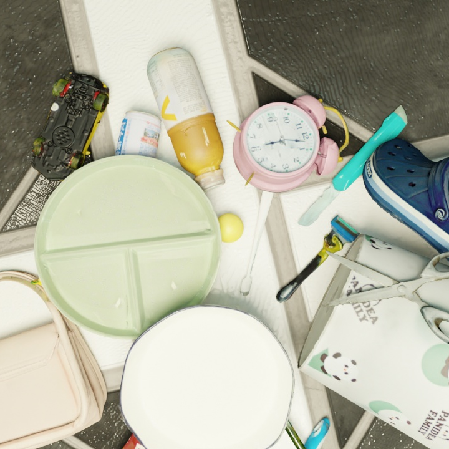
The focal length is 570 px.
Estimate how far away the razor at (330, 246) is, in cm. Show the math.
Opposite edges: (343, 219), (280, 302)
Real span across the line of sight ≈ 14.2 cm
Span in the image = √((343 - 280)² + (302 - 219)²) = 104 px
Distance = focal length · real span / span in the image = 570 · 14.2 / 104 = 77.8 cm
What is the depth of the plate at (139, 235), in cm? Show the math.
Opposite edges: (34, 246), (221, 246)
Real span across the line of sight ≈ 23.4 cm
Span in the image = 221 - 34 = 187 px
Distance = focal length · real span / span in the image = 570 · 23.4 / 187 = 71.3 cm
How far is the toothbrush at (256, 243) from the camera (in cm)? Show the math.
Opposite edges: (268, 192), (244, 295)
Real span across the line of sight ≈ 14.5 cm
Span in the image = √((268 - 244)² + (295 - 192)²) = 106 px
Distance = focal length · real span / span in the image = 570 · 14.5 / 106 = 78.0 cm
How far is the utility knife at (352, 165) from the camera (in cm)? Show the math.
Opposite edges: (405, 111), (298, 224)
Real span across the line of sight ≈ 21.4 cm
Span in the image = √((405 - 298)² + (224 - 111)²) = 156 px
Distance = focal length · real span / span in the image = 570 · 21.4 / 156 = 78.2 cm
